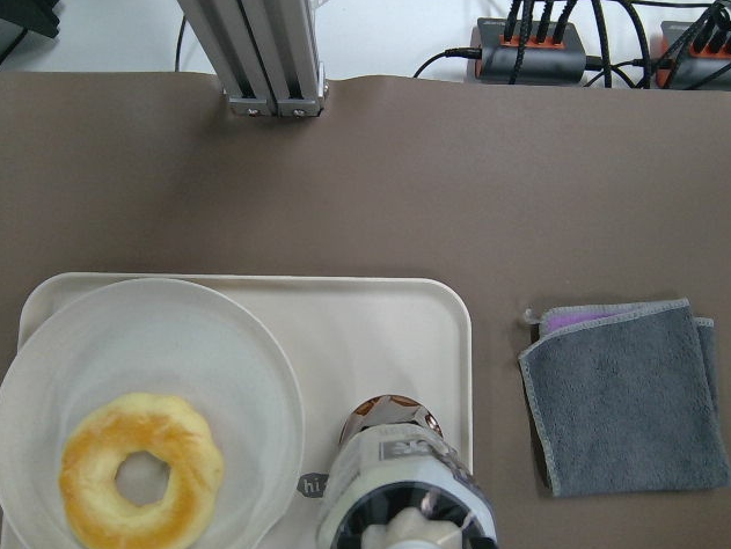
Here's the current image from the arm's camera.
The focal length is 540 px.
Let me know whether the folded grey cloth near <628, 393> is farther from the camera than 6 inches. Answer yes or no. yes
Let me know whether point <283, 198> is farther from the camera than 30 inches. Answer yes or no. no
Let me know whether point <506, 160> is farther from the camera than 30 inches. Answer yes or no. no
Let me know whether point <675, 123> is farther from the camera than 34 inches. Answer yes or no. no
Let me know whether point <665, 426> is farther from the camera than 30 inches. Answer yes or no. no
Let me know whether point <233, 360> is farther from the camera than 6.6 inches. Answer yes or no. yes
